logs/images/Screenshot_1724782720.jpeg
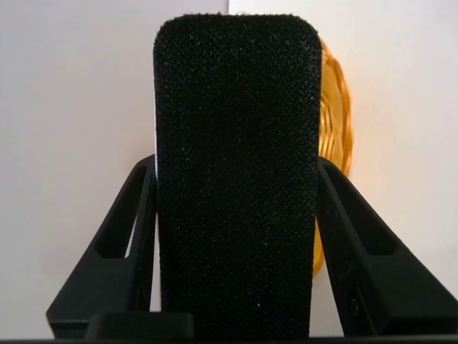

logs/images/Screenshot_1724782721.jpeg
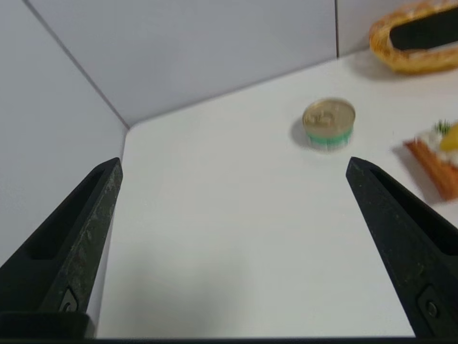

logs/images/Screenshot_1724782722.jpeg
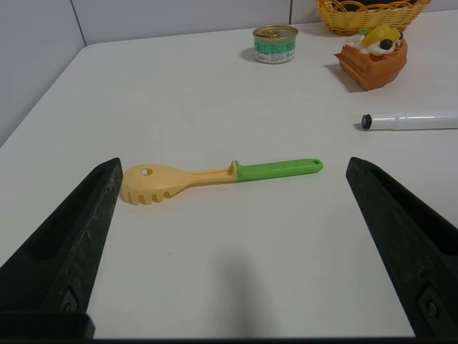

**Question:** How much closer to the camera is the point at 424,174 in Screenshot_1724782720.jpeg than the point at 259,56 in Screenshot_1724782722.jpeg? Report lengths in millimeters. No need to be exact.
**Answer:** 271 millimetres

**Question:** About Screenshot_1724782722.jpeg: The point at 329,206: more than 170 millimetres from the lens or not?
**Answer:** Yes

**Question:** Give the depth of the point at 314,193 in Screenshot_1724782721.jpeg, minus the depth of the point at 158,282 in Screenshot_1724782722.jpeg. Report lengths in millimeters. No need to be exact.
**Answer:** 192 millimetres

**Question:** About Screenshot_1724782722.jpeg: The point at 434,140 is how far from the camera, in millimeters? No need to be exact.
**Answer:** 314 millimetres

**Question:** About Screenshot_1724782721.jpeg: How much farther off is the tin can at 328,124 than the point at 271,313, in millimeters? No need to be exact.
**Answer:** 73 millimetres

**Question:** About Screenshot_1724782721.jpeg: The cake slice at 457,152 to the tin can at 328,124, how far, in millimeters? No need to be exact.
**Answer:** 139 millimetres

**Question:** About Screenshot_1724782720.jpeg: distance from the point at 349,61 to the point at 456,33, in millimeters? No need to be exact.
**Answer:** 63 millimetres

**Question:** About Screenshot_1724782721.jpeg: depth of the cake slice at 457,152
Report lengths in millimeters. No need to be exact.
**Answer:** 325 millimetres

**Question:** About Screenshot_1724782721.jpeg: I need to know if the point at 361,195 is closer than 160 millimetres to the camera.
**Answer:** Yes

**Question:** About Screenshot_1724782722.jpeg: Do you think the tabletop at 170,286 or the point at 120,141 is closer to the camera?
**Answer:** The tabletop at 170,286

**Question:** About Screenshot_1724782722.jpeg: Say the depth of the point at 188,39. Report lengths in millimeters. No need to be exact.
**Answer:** 566 millimetres

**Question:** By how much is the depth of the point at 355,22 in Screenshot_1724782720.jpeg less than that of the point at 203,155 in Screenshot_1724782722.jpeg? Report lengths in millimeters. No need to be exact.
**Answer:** 78 millimetres

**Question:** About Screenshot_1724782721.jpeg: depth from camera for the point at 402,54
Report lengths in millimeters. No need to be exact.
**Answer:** 435 millimetres

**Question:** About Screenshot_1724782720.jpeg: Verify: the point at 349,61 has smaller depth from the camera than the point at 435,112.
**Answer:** No

